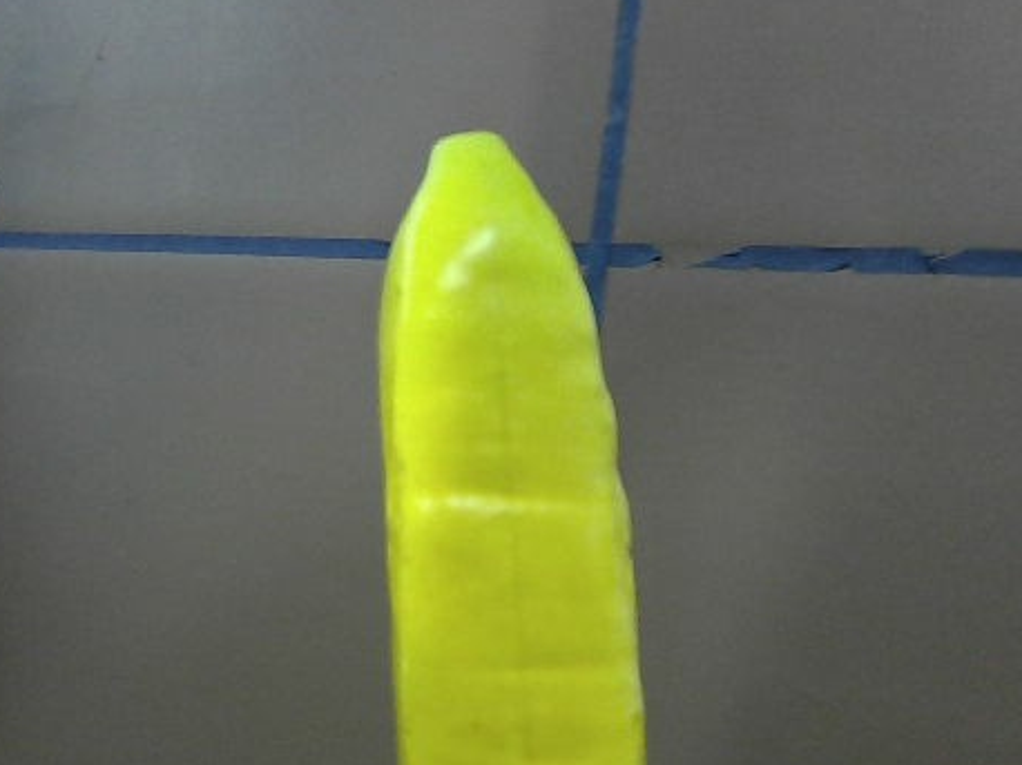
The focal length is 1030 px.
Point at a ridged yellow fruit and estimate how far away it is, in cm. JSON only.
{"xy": [509, 529], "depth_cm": 11.9}
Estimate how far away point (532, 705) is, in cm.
11.6
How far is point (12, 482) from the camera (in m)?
0.588
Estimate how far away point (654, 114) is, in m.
0.436
